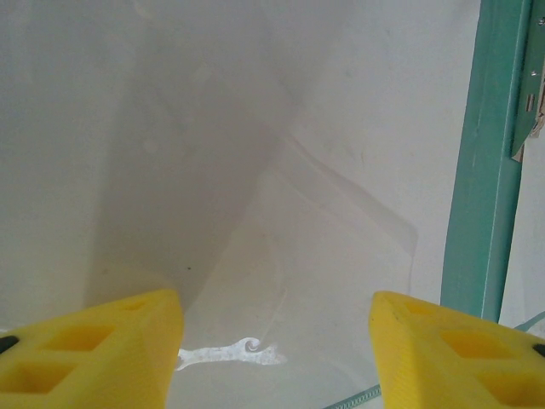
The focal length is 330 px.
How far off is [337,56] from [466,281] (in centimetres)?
13.5

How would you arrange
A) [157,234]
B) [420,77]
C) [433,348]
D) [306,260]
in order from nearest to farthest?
[433,348] < [157,234] < [306,260] < [420,77]

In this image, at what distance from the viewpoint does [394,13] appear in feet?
0.387

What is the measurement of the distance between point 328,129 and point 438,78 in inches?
2.58

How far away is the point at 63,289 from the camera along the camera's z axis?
0.077m

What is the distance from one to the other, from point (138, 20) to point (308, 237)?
7.5 centimetres

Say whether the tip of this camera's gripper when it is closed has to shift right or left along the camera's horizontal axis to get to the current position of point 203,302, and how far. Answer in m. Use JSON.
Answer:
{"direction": "left", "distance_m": 0.020}

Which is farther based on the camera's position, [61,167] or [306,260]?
[306,260]

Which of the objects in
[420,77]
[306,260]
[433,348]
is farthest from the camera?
[420,77]

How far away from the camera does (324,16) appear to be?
10.2 cm

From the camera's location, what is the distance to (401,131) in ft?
0.430

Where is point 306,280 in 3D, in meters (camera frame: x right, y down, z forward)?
(0.012, 0.026, 0.111)

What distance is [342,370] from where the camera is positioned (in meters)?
0.128

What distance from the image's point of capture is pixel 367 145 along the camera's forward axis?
0.396 ft

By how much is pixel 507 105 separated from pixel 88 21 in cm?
18.3

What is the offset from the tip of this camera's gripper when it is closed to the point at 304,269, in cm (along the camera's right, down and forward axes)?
(1.0, -0.8, 1.4)

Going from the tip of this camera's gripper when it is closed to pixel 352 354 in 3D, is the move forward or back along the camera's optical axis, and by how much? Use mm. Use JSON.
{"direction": "forward", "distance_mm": 34}

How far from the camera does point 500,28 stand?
0.504 feet

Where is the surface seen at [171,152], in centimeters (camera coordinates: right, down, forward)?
(-2.5, -1.3, 8.3)

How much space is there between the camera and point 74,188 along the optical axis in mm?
75

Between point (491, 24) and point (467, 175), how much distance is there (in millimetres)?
70

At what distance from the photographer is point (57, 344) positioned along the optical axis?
0.065 metres

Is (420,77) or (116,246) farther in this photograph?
(420,77)

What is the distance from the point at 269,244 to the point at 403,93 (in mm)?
80

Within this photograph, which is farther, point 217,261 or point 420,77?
point 420,77

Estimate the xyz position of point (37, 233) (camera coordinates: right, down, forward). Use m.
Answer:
(-0.051, 0.007, 0.072)

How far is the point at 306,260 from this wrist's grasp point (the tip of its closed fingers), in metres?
0.021
